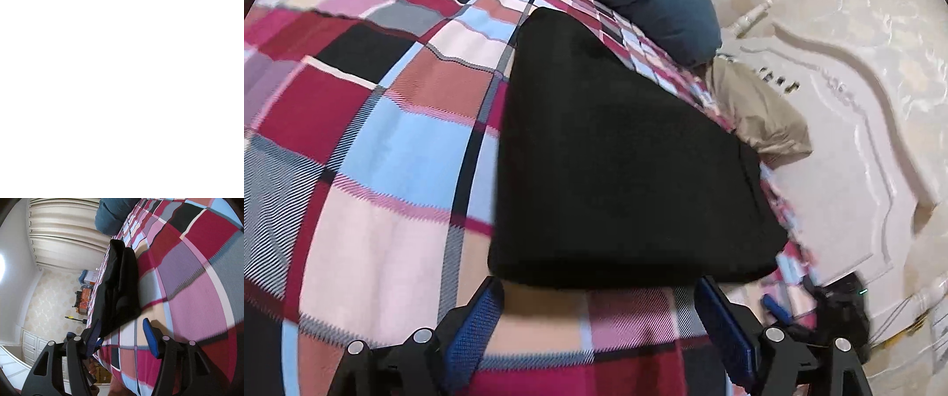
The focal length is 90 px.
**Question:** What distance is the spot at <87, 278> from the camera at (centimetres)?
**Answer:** Approximately 213.4 cm.

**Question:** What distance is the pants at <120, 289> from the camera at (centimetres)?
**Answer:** Approximately 15.1 cm.

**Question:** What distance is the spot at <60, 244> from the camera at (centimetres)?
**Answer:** Approximately 138.0 cm.

